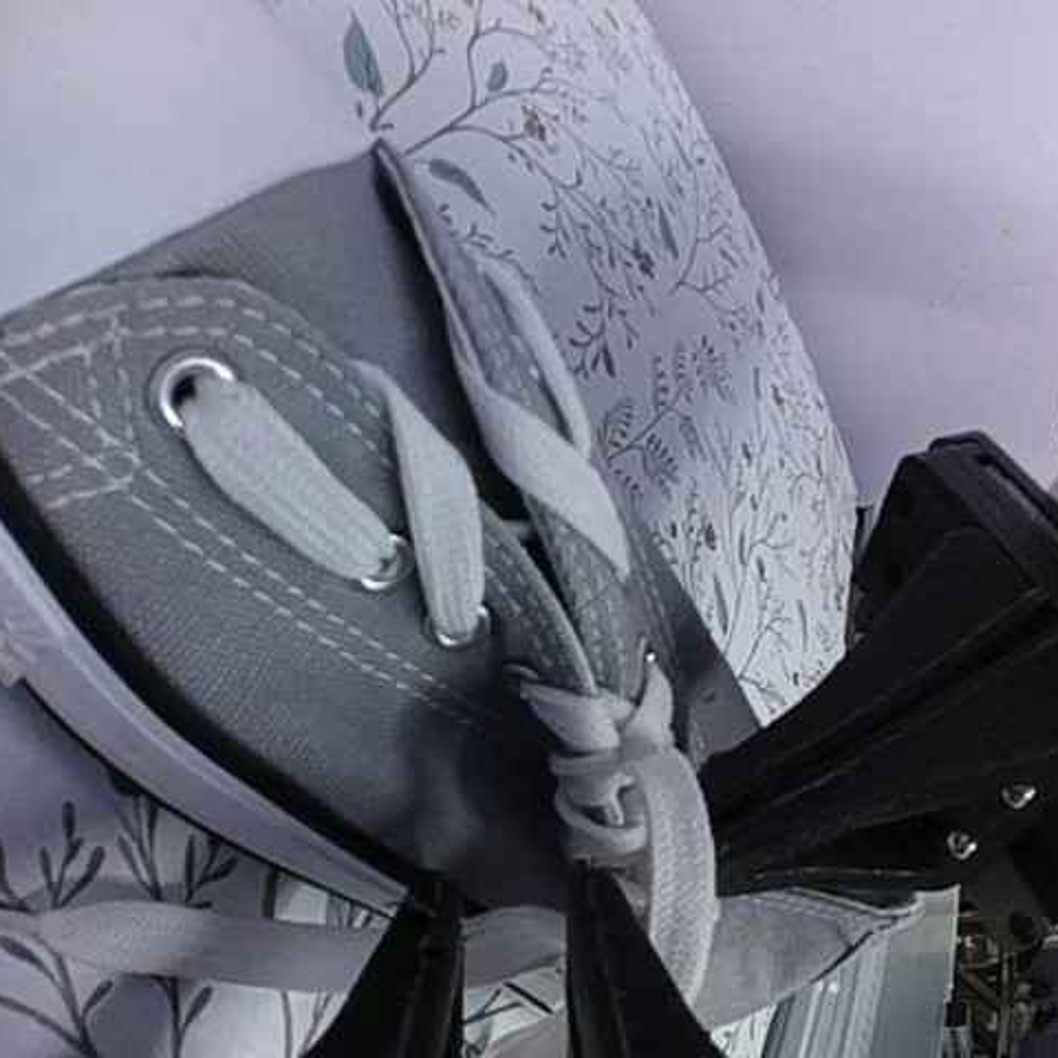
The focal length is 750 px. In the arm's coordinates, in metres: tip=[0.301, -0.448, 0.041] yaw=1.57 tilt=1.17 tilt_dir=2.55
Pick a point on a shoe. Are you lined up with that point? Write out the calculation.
Shoe: at (228, 457)
Where the gripper would land, going straight down: (477, 896)
Offset right in the image ≈ -0.052 m
Offset up in the image ≈ 0.045 m
Image right, in the arm's axes = (cos(yaw), sin(yaw)) = (cos(1.57), sin(1.57)) = (0.001, 1.000)
Image up, in the arm's axes = (-sin(yaw), cos(yaw)) = (-1.000, 0.001)
Move = offset right × image right + offset up × image up = -0.052 × (0.001, 1.000) + 0.045 × (-1.000, 0.001) = (-0.045, -0.052) m
Target = tip + move = (0.301, -0.448) + (-0.045, -0.052) = (0.256, -0.500) m
Length of the move = √((-0.045)² + (-0.052)²) = 0.069 m
Lined up (within 0.02 m)? 0.069 ≥ 0.02, so no
